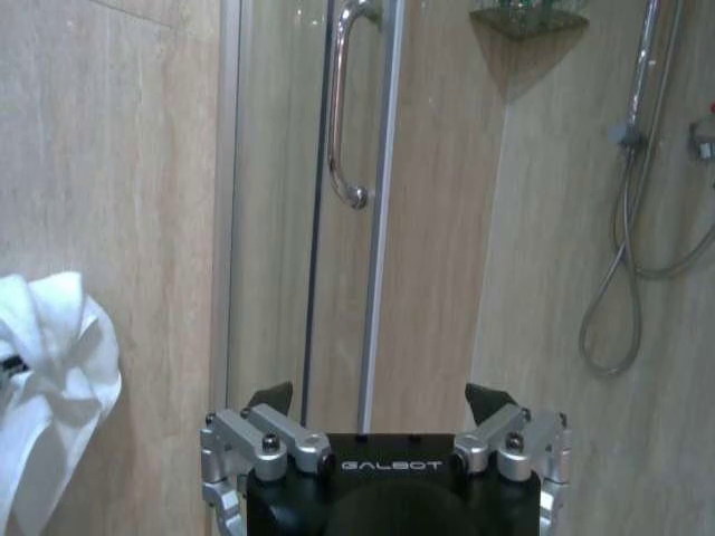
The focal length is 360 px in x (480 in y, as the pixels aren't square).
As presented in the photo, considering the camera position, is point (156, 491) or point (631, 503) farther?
point (631, 503)

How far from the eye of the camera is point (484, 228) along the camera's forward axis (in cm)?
120.4

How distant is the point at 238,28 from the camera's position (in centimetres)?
68.6

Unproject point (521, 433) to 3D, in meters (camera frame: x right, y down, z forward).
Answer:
(0.063, 0.047, 0.141)

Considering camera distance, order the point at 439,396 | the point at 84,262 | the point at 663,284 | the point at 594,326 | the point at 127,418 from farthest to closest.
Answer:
the point at 439,396
the point at 594,326
the point at 663,284
the point at 127,418
the point at 84,262

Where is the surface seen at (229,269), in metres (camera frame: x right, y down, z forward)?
(-0.262, -0.004, 0.737)

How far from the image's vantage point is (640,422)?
2.816ft

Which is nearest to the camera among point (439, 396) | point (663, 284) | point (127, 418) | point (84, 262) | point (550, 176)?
point (84, 262)

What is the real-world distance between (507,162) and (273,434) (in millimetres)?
1187

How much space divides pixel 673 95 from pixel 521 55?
42.6 cm

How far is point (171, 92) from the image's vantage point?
0.670 meters

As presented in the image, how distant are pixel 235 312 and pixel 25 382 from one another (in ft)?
1.077

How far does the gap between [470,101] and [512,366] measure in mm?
623

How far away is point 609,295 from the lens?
91.6cm

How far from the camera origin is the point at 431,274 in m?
1.109

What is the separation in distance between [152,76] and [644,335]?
1.123 m

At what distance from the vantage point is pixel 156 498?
76.5 centimetres

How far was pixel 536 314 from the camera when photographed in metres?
1.074

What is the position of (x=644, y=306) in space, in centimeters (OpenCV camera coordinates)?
(67.1, 6.1, 85.6)

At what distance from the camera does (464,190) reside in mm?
1128

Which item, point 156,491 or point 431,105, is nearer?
point 156,491

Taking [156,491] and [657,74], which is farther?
[657,74]
